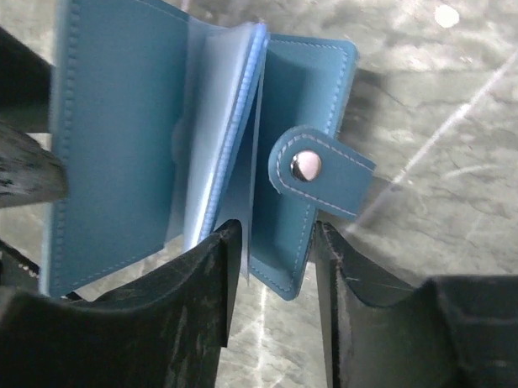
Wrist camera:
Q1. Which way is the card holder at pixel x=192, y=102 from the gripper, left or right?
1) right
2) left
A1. 2)

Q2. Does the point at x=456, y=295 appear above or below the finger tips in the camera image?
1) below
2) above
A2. 1)

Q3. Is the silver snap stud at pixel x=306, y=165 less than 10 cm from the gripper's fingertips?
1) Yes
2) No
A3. 1)

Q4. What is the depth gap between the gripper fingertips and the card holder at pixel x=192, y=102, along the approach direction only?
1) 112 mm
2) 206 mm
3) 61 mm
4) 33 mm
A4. 4)

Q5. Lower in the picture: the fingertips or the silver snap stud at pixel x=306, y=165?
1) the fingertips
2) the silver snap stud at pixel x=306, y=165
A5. 1)

